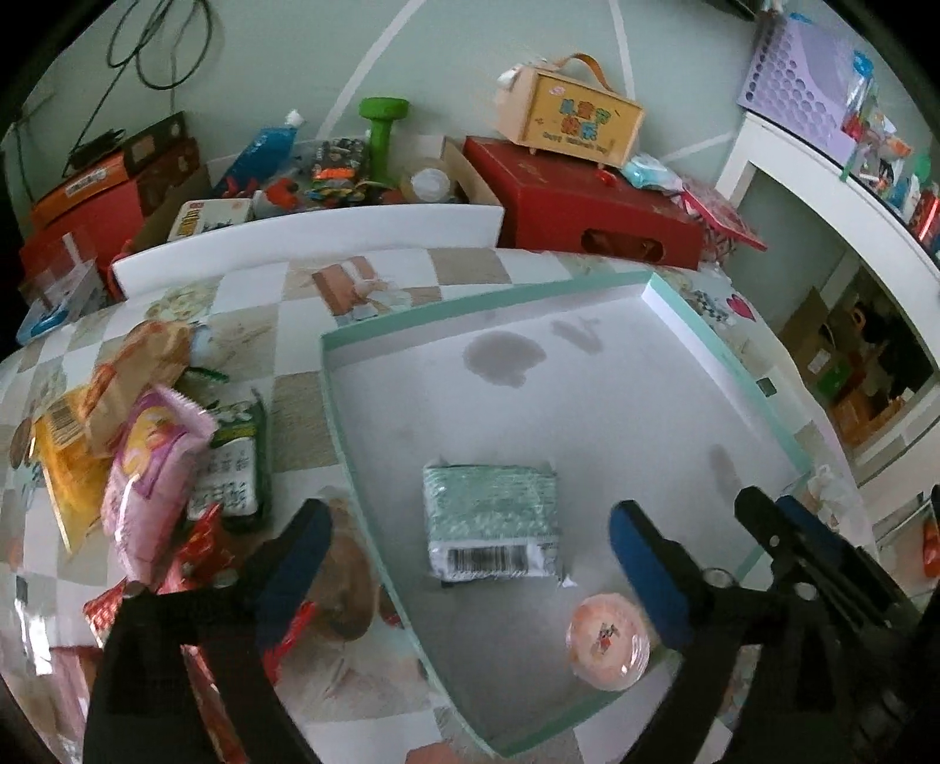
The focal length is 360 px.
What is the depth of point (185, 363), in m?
0.16
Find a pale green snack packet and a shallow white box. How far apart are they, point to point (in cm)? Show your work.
Pale green snack packet: pixel (492, 520), depth ≈ 14.8 cm
Shallow white box: pixel (635, 282), depth ≈ 29.3 cm
Difference in the image plane ≈ 21.5 cm
Depth difference = 29.3 − 14.8 = 14.5 cm
Total distance = √(difference in the image plane² + depth difference²) = √(21.5² + 14.5²) = 25.9 cm
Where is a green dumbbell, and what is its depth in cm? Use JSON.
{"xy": [382, 133], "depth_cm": 40.9}
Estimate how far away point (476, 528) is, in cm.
14.7
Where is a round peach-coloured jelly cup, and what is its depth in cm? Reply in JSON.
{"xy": [608, 641], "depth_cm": 12.2}
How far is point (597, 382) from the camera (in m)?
0.24
